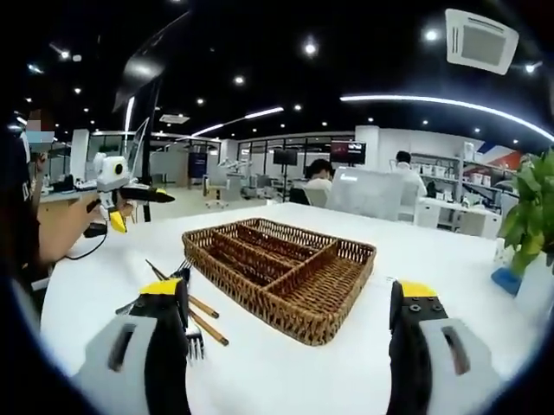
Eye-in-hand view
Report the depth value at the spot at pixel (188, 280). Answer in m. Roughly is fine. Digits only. 0.3
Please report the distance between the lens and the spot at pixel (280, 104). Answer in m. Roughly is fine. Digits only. 4.2
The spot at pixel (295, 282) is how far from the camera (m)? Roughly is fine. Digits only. 0.3
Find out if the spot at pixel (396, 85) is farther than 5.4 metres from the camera No.
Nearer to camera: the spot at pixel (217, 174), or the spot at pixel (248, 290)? spot at pixel (248, 290)
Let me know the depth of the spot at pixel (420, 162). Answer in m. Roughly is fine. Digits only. 3.8
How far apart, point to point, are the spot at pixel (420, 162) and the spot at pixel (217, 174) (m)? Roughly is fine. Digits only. 5.3
